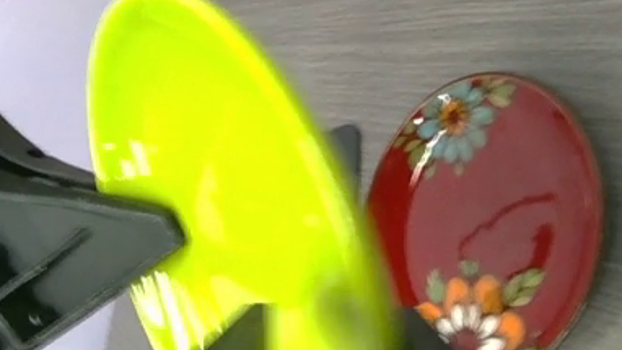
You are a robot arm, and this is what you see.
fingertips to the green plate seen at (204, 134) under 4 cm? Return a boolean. false
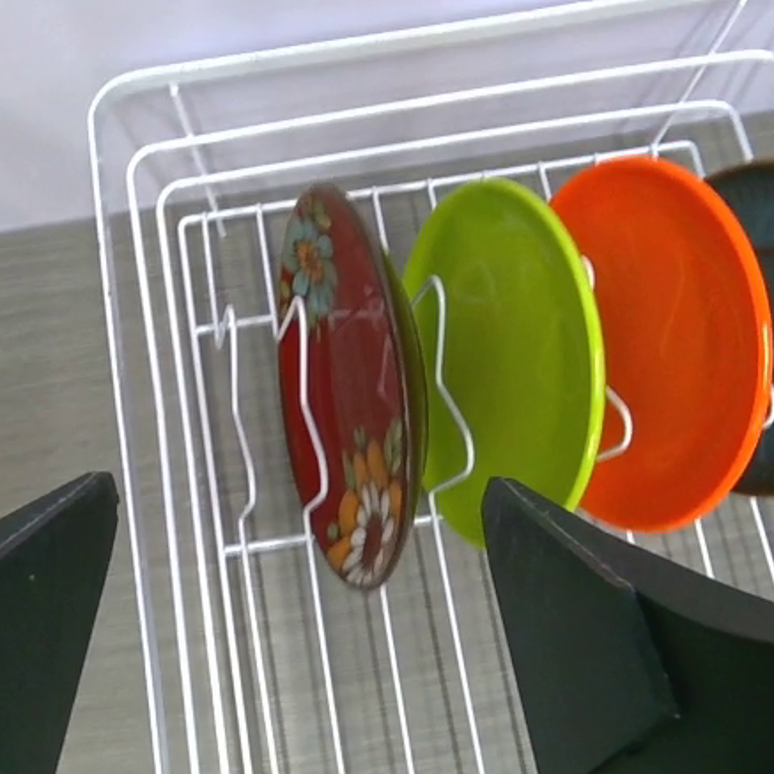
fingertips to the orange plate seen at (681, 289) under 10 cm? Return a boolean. false
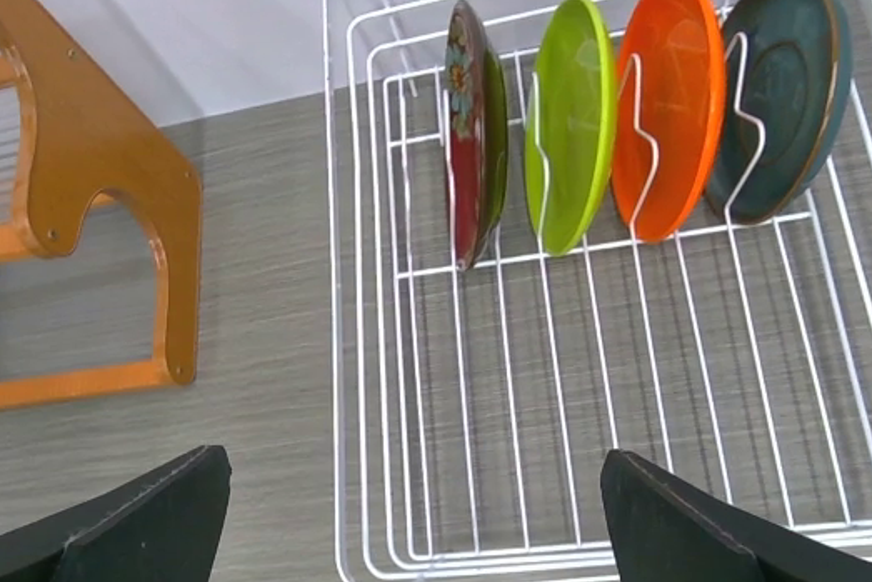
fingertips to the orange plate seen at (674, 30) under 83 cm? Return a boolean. true
